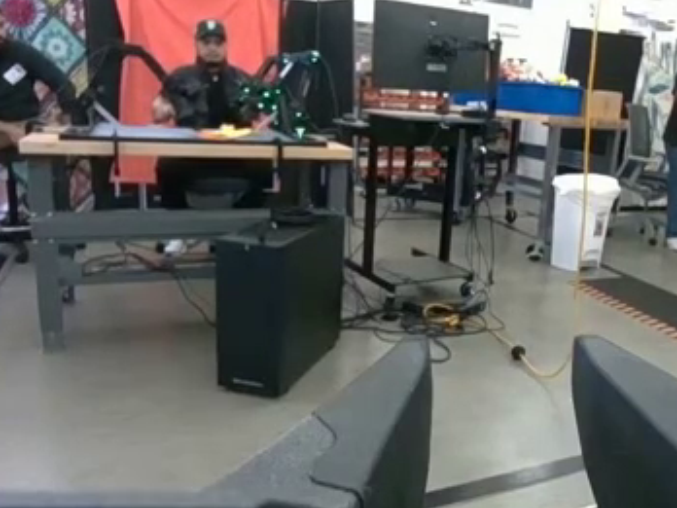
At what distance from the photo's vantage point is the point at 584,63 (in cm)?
323.3

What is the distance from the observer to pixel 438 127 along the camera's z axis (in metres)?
2.800

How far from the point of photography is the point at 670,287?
324.8cm

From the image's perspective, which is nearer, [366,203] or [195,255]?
[195,255]

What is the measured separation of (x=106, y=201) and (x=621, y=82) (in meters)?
2.664

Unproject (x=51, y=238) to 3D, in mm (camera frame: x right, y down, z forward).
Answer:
(-861, -48, 2096)

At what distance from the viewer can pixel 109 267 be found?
2.428m

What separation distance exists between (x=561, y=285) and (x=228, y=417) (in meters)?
2.015

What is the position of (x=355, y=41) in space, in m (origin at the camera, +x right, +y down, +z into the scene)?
(0.097, -1.121, 3.355)

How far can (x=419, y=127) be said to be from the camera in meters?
2.824

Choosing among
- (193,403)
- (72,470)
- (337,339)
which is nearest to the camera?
(72,470)

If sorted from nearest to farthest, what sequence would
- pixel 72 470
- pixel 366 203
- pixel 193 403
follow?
1. pixel 72 470
2. pixel 193 403
3. pixel 366 203

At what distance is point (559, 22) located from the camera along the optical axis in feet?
14.329

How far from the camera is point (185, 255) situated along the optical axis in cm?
259.2

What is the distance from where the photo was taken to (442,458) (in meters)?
1.772

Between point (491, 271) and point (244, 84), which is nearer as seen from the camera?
point (244, 84)

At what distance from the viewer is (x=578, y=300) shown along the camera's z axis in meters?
3.036

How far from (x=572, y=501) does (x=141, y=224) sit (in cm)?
155.1

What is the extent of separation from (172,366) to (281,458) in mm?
2339

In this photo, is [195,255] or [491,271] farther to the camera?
[491,271]

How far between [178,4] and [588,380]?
11.851 feet

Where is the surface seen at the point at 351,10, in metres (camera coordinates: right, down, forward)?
(0.076, -1.295, 3.379)

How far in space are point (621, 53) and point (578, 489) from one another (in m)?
2.564
